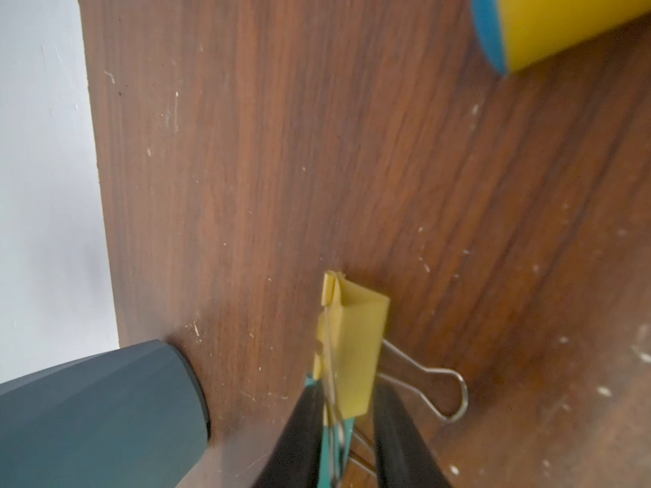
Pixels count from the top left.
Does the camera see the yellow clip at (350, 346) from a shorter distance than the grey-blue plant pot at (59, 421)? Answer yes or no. yes
